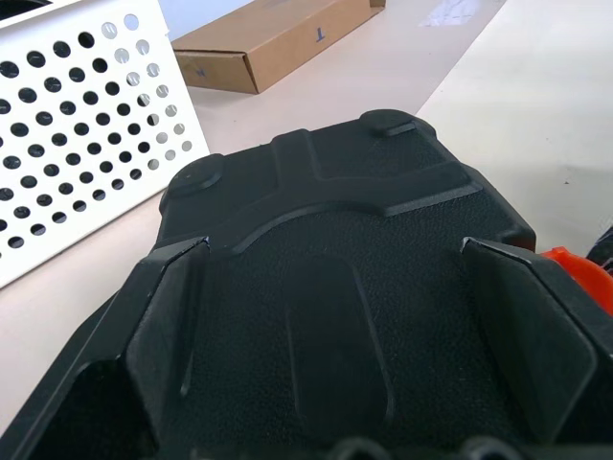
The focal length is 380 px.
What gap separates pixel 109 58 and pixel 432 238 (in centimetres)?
22.4

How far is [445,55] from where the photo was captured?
349 mm

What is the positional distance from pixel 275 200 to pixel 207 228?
0.02 meters

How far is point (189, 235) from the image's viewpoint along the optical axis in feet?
0.41

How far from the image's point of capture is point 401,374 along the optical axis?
0.258ft

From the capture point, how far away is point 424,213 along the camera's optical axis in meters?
0.11

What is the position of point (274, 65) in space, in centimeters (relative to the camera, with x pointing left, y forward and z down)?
(3.2, 38.2, -16.9)

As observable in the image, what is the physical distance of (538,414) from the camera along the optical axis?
0.222ft

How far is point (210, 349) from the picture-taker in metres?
0.09

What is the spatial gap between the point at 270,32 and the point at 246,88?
68 millimetres

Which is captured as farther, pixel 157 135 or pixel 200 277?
pixel 157 135

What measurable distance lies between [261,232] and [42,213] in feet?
0.64

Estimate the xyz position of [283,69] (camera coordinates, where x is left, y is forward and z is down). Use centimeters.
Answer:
(2.3, 39.3, -17.0)

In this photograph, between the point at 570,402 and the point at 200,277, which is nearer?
the point at 570,402

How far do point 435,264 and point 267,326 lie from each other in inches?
1.77

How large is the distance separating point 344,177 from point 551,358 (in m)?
0.08

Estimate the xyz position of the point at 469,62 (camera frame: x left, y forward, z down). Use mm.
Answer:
(-143, 325, -147)

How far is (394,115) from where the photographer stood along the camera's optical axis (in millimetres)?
156

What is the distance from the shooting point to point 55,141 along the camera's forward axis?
22.9 cm

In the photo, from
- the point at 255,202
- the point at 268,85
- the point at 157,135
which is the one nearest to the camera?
the point at 255,202

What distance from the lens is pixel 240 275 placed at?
10.4 centimetres

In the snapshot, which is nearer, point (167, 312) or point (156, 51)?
point (167, 312)

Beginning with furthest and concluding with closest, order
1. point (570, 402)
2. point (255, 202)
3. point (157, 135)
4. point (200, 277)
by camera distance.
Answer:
point (157, 135) > point (255, 202) > point (200, 277) > point (570, 402)
